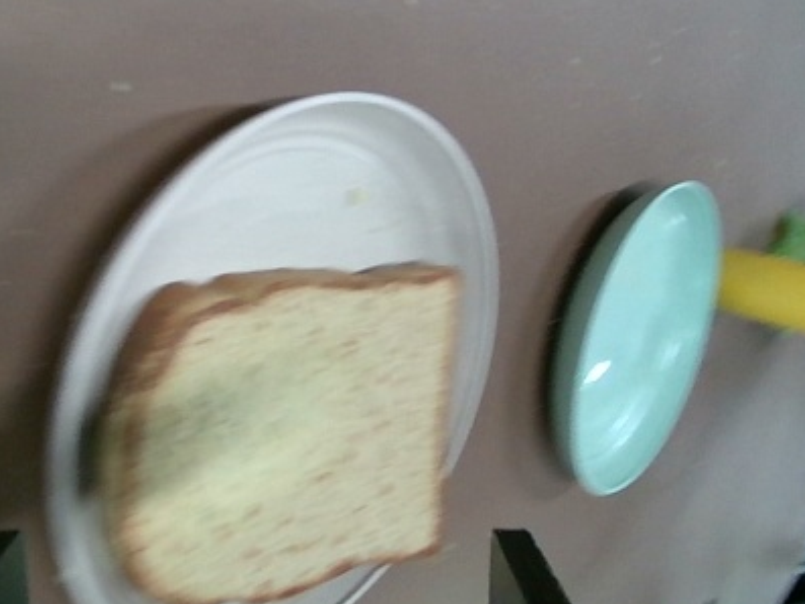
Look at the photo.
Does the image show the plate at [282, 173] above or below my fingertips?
above
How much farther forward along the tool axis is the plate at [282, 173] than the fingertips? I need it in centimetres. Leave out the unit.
10.4
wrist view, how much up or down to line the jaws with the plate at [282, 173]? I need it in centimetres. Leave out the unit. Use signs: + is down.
-7.9
